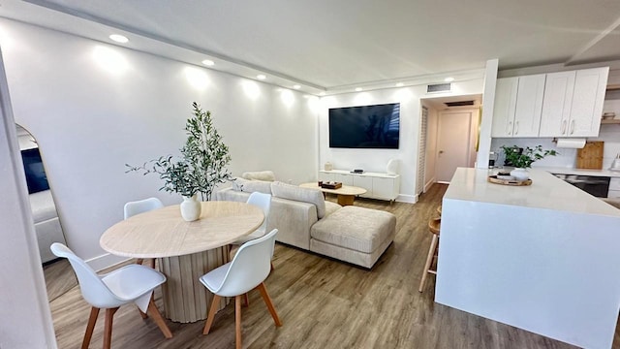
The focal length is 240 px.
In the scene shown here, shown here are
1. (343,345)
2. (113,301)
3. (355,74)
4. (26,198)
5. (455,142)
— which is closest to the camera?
(26,198)

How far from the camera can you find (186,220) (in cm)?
205

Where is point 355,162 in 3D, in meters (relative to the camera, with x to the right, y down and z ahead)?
(1.13, -0.30, 6.09)

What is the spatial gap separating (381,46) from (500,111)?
7.57ft

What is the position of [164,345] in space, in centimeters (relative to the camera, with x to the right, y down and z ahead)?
(-107, 126, 178)

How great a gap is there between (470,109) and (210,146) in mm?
7082

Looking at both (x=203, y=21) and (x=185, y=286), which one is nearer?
(x=185, y=286)

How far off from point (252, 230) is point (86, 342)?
1315 mm

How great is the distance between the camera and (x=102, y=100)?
2.77m

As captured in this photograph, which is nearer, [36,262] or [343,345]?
[36,262]

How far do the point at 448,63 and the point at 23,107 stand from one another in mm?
5242

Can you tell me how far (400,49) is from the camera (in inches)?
127

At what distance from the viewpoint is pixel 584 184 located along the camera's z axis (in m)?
3.39

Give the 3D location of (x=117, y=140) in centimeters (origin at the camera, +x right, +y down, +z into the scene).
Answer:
(-230, -41, 290)

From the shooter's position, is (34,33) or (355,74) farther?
(355,74)

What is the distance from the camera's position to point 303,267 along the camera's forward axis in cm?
283

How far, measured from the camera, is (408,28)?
258 cm

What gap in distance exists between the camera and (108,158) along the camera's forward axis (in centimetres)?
283

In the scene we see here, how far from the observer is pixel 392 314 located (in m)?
2.06

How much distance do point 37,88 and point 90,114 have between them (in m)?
0.43

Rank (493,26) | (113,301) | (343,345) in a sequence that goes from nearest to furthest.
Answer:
(113,301) → (343,345) → (493,26)

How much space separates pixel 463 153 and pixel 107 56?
7931mm

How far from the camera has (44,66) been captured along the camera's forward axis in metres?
2.39
